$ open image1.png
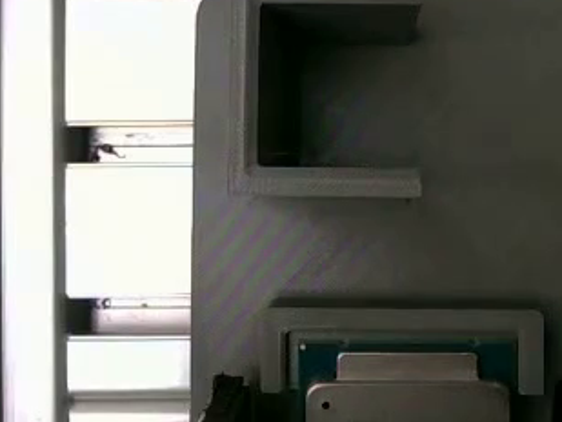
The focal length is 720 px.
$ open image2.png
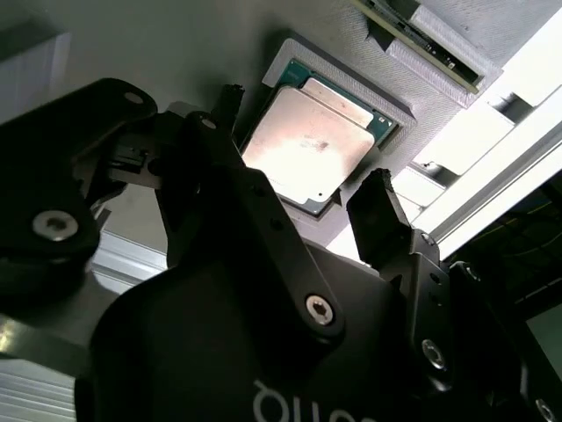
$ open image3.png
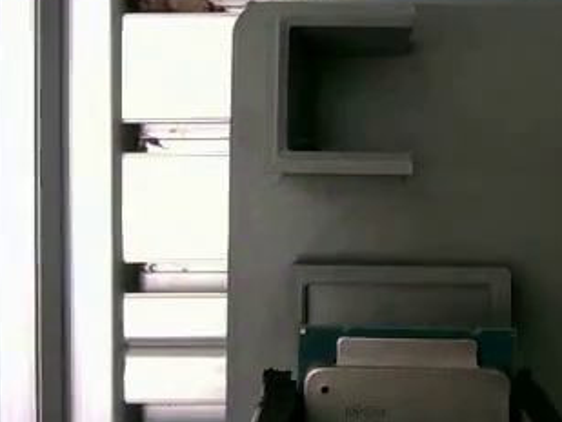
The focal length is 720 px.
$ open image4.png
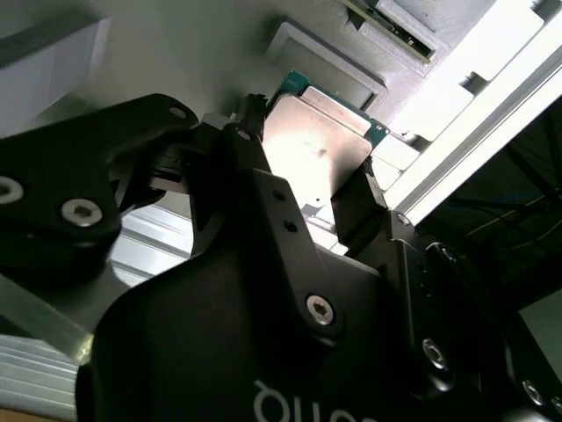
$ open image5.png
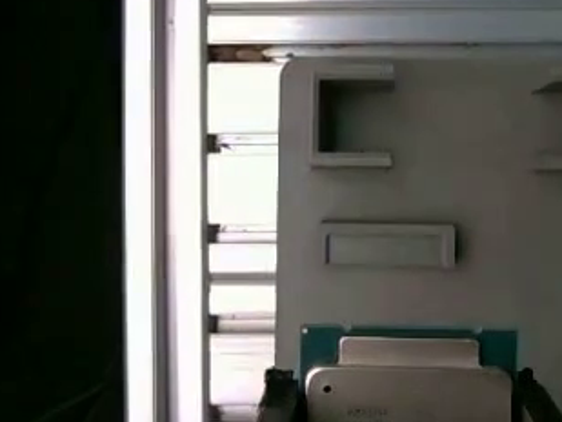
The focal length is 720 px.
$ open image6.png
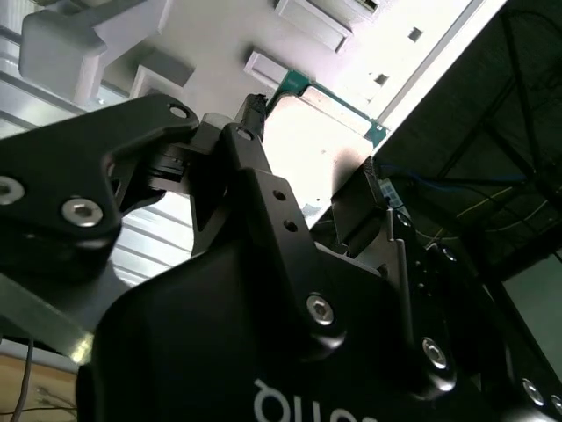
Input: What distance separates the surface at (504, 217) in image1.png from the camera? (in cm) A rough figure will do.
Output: 16
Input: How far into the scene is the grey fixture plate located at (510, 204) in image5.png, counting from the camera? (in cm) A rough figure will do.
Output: 30
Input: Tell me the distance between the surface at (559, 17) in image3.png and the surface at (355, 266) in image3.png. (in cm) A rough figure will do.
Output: 9
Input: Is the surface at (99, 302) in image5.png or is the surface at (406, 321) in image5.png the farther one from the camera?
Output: surface at (99, 302) in image5.png
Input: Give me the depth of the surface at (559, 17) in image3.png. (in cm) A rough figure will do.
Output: 19
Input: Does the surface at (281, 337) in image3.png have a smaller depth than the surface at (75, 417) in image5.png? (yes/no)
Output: yes
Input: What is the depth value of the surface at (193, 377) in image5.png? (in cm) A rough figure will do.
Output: 33
